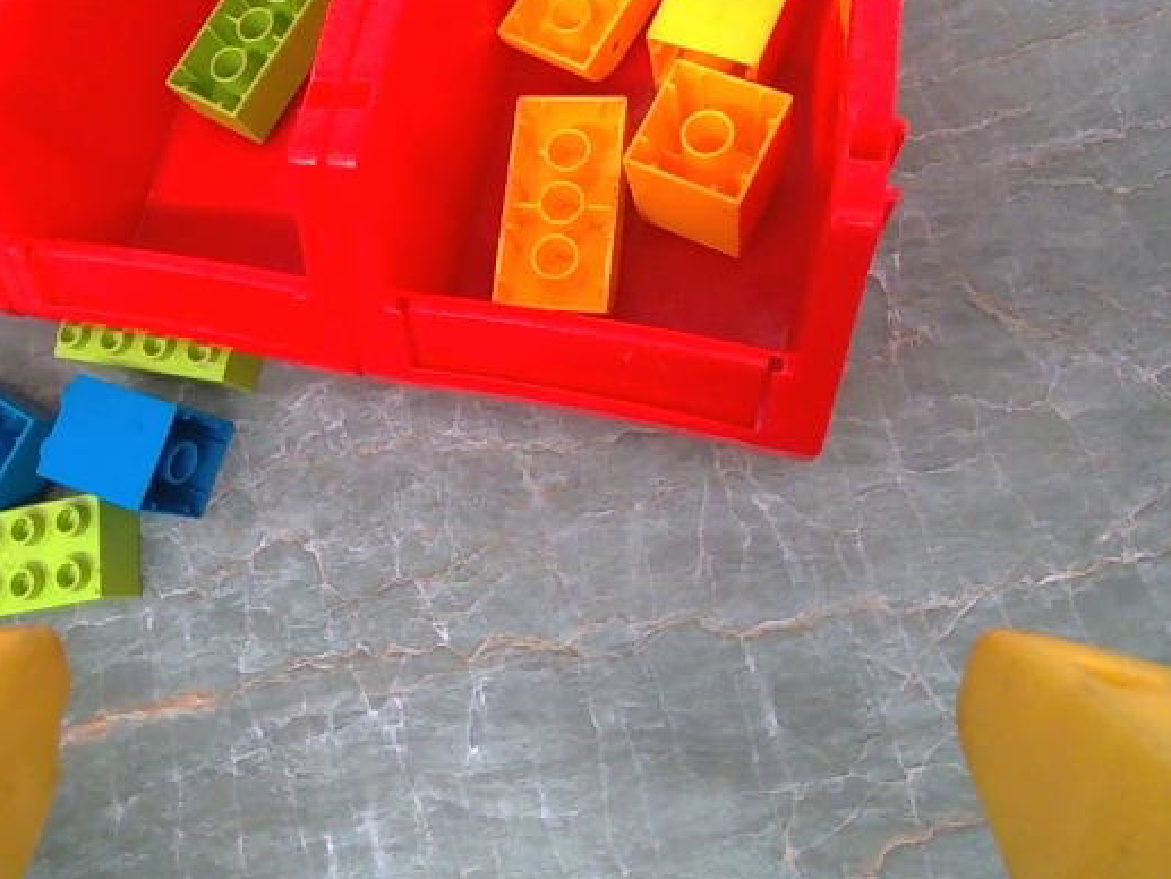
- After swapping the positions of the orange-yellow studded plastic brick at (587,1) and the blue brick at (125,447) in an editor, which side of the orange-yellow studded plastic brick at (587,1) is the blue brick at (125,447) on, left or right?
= right
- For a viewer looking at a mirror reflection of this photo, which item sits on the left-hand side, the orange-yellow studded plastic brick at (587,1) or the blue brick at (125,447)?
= the orange-yellow studded plastic brick
